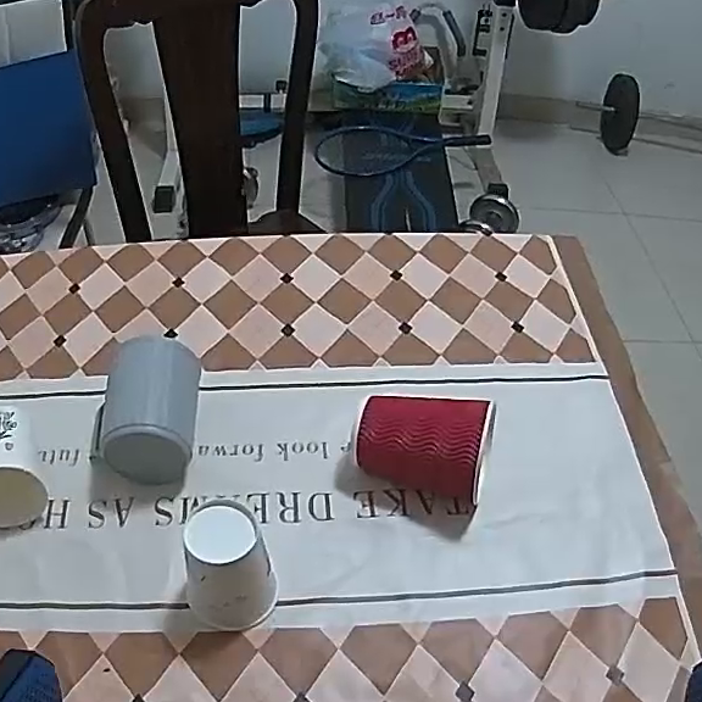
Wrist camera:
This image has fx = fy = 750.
**Question:** An arm moving in from the image's left side grabs the first object it reaches horizontally. Which is it, the white paper cup @ (x=230, y=574) or the red paper cup @ (x=421, y=443)?
**Answer:** the white paper cup

**Question:** Someone faces the lens and wants the red paper cup @ (x=421, y=443). Starting from the white paper cup @ (x=230, y=574), which way should they reach, their left or right?
**Answer:** left

